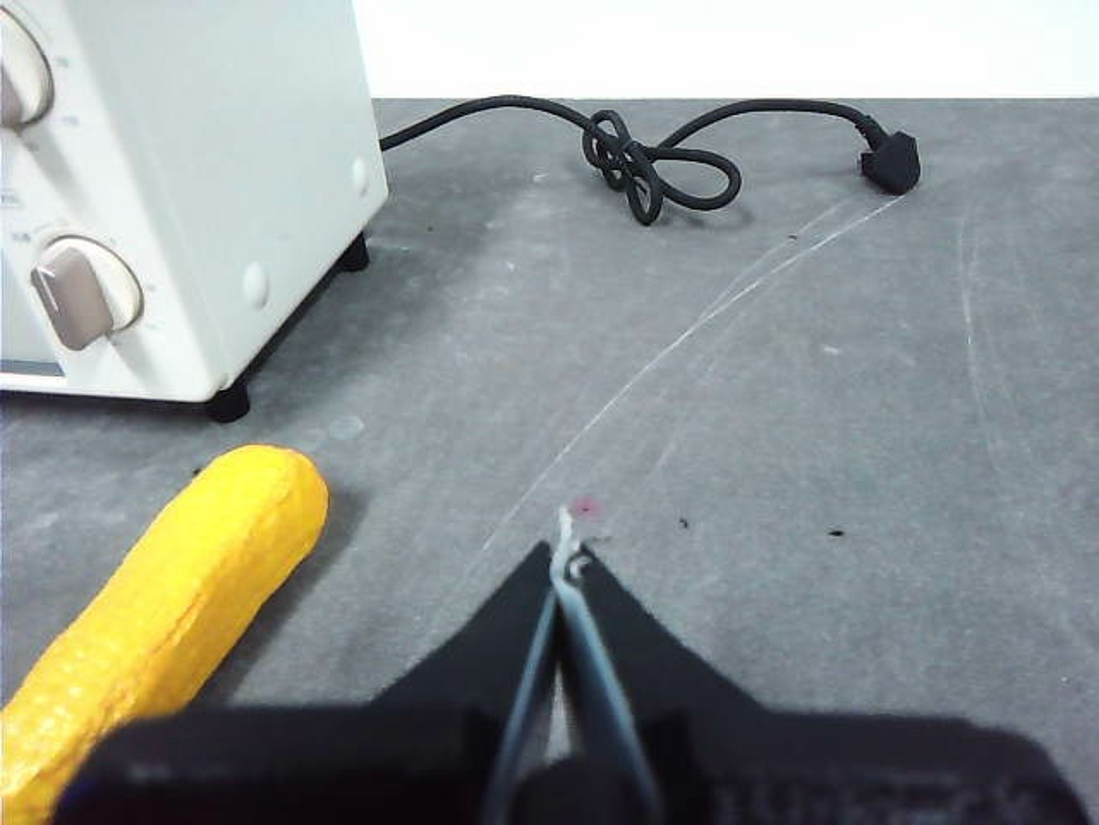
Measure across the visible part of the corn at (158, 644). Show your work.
Actual size ≈ 3.9 cm
Endpoints: (98, 594), (205, 683)
Apparent size = √((205 - 98)² + (683 - 594)²) = 139 px
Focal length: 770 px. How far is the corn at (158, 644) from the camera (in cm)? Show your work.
Depth = focal length · actual size / apparent size = 770 · 3.9 / 139 = 21.6 cm
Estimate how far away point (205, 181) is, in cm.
28.4
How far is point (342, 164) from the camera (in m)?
0.394
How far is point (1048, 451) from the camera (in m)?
0.304
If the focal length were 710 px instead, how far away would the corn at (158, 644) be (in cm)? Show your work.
Depth = focal length · actual size / apparent size = 710 · 3.9 / 139 = 19.9 cm
